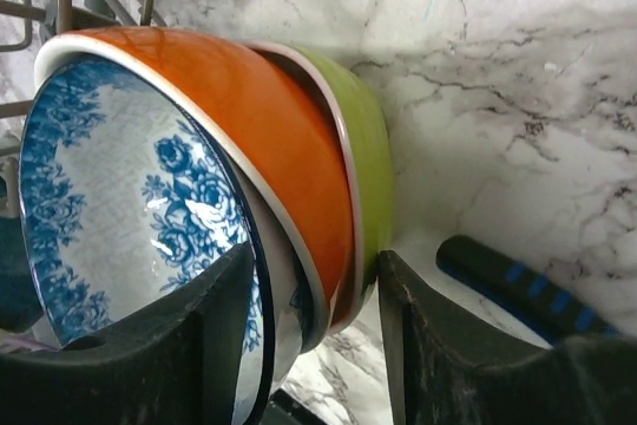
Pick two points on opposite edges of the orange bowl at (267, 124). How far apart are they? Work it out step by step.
Physical span ≈ 9.3 cm
Edge pixels: (110, 27), (350, 266)
Span in the image = √((350 − 110)² + (266 − 27)²) = 339 px
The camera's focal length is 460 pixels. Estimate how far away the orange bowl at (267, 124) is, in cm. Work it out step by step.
Depth = focal length × physical span / span in the image = 460 × 9.3 / 339 = 12.6 cm
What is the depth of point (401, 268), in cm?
12.3
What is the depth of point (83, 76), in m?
0.13
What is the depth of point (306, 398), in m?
0.27
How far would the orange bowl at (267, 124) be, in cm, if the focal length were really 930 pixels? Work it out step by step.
Depth = focal length × physical span / span in the image = 930 × 9.3 / 339 = 25.5 cm
